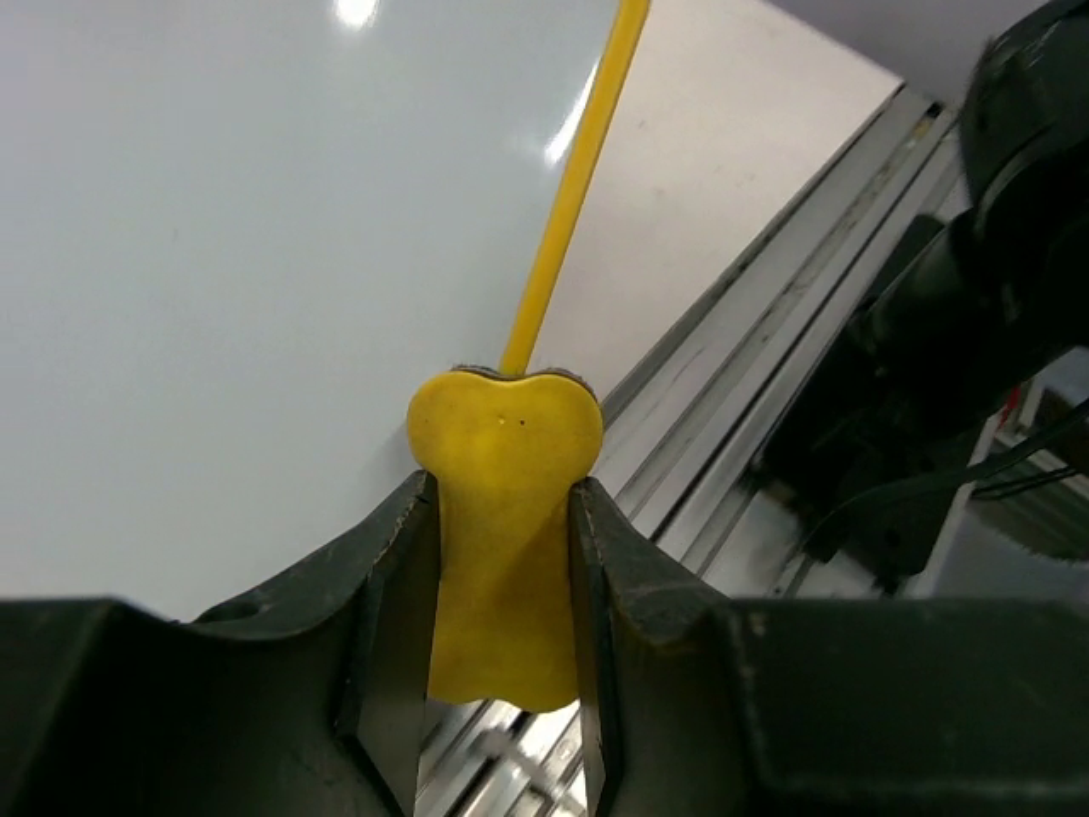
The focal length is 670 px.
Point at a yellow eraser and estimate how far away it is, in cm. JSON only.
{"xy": [504, 446], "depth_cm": 13.6}
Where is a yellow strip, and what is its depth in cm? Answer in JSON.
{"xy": [547, 273], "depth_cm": 14.9}
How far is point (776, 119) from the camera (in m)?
0.374
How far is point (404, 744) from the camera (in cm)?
11.1
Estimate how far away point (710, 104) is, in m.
0.370
